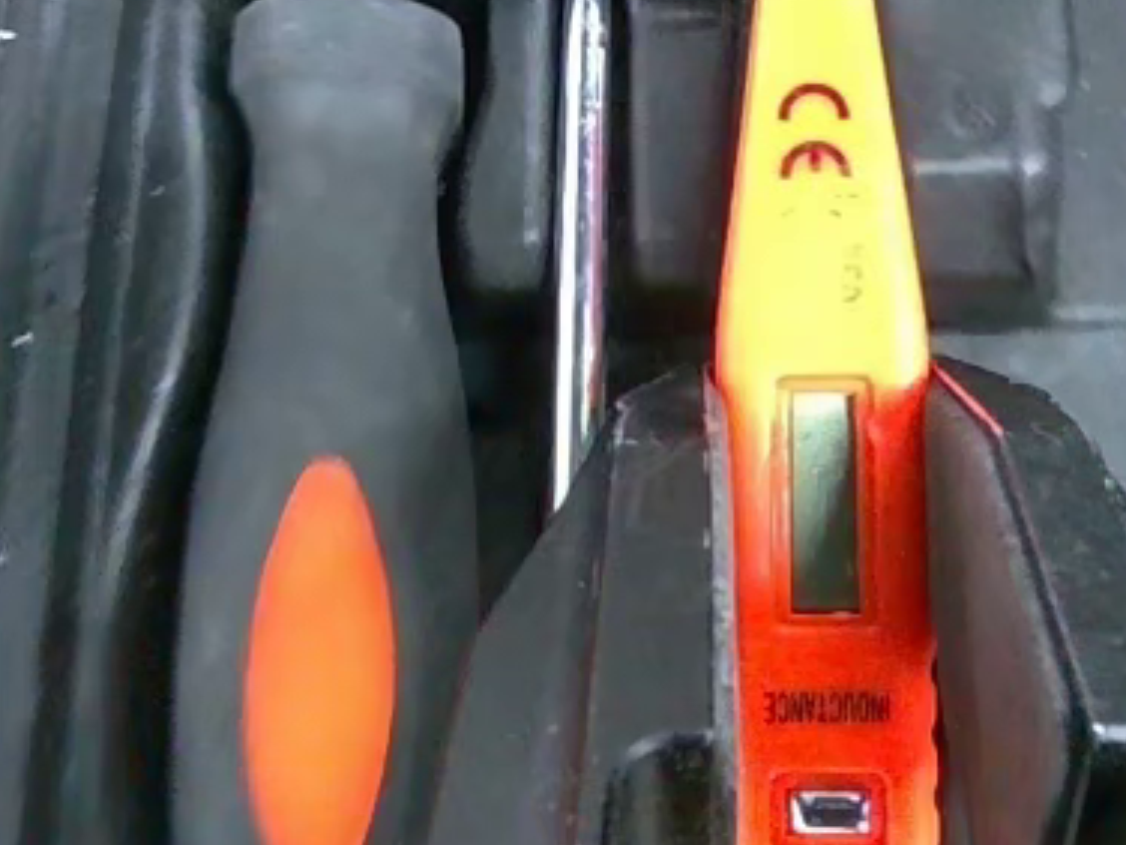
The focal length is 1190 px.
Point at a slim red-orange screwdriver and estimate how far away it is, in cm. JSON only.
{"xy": [798, 217], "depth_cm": 9.4}
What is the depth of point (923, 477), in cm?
9.0
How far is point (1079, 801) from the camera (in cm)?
6.1
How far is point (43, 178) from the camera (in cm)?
10.0
